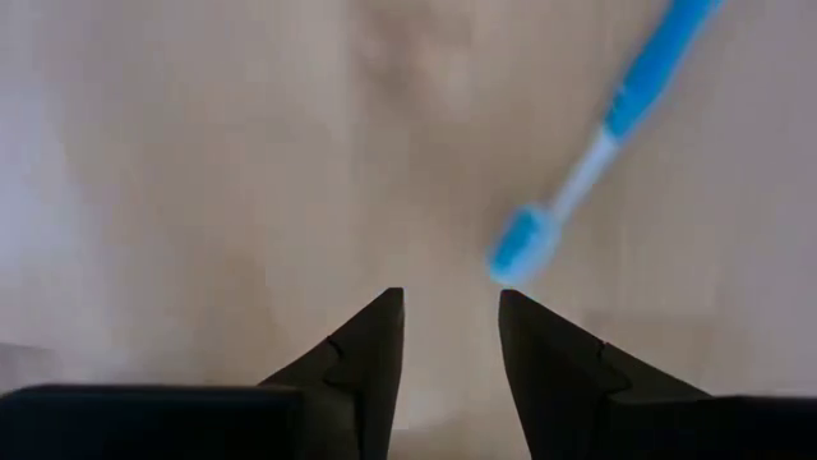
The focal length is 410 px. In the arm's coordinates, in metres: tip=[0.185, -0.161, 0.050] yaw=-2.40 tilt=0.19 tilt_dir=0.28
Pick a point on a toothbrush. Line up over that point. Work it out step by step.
Toothbrush: at (524, 251)
Where the gripper would land: (463, 241)
Gap right in the picture ≈ 0.024 m
Gap up in the picture ≈ -0.002 m
Picture right, in the arm's axes = (cos(yaw), sin(yaw)) = (cos(-2.40), sin(-2.40)) = (-0.737, -0.675)
Picture up, in the arm's axes = (-sin(yaw), cos(yaw)) = (0.675, -0.737)
Move = gap right * picture right + gap up * picture up = 0.024 * (-0.737, -0.675) + (-0.002) * (0.675, -0.737) = (-0.019, -0.015) m
Target = tip + move = (0.185, -0.161) + (-0.019, -0.015) = (0.166, -0.176) m
Distance to move = sqrt((-0.019)^2 + (-0.015)^2) = 0.024 m
Lined up before the move (within 0.02 m)? 0.024 >= 0.02, so no
